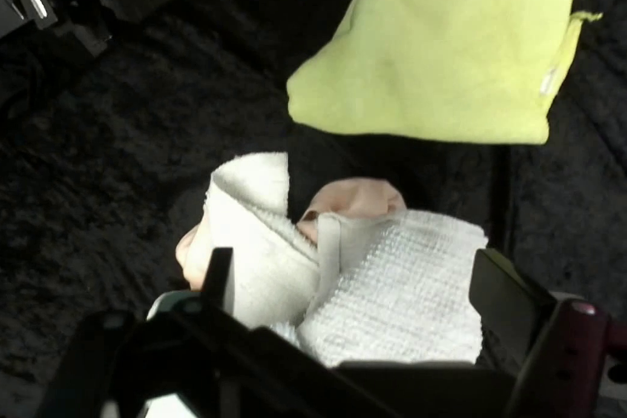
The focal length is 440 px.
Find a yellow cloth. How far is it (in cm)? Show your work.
Position in the image: (439, 67)
Endpoints: (304, 63), (571, 63)
Size in the image = 571 - 304 = 267 px
Physical size ≈ 18.7 cm
Distance = focal length · physical size / size in the image = 440 · 18.7 / 267 = 30.8 cm
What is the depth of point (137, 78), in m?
0.344
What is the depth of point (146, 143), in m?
0.359
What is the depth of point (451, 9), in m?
0.283
